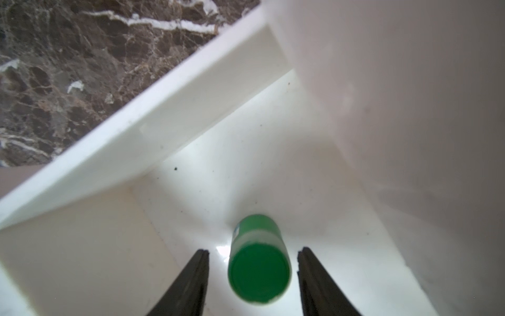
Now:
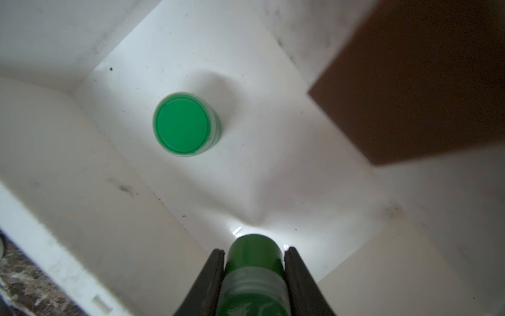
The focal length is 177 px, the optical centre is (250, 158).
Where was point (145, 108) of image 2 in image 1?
[205, 212]
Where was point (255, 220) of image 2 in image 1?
out of view
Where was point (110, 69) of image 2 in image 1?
[175, 168]
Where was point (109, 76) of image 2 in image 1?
[172, 176]
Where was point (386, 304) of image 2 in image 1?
out of view
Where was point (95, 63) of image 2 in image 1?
[159, 160]
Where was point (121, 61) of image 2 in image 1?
[186, 162]
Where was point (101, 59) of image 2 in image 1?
[166, 157]
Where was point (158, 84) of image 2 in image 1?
[223, 189]
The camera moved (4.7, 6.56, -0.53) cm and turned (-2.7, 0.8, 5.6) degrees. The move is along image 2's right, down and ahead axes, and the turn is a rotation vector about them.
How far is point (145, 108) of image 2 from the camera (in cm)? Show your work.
In image 1: (205, 212)
Lens distortion: small
Without the rotation = (205, 212) rotated by (2.7, -0.8, -5.6) degrees = (208, 207)
Parallax in y = 207 − 108 = 99 px
Pixels from centre = 207 − 158 = 49 px
Depth = (focal length × move down − pixels from centre × move ahead) / parallax = (177 × 6.56 − 49 × (-0.53)) / 99 = (1161.12 − (-25.97)) / 99 = 1187.09 / 99 = 12.0 cm
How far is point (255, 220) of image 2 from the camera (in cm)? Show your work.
In image 1: out of view, so can't triangulate
Depth by eye ≈ 14.3 cm
